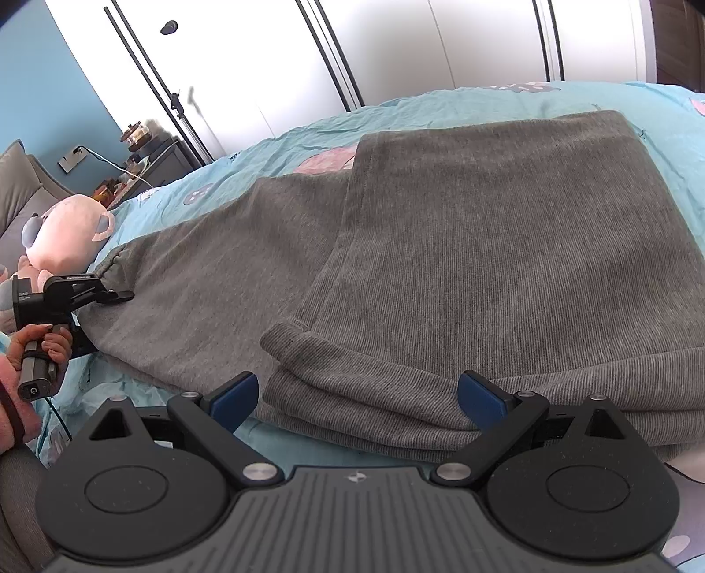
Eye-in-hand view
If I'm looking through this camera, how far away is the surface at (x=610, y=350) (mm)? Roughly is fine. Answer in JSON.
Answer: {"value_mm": 128}
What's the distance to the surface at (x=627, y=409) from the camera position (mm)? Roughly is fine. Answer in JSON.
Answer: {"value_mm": 106}
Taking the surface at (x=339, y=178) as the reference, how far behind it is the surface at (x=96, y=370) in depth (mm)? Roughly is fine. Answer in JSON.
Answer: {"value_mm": 49}
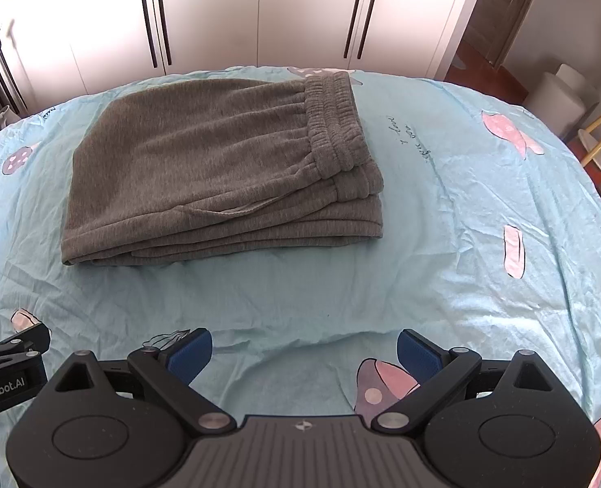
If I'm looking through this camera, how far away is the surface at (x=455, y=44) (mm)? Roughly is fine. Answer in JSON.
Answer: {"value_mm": 1121}
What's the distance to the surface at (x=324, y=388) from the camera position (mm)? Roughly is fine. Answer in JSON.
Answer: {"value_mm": 259}
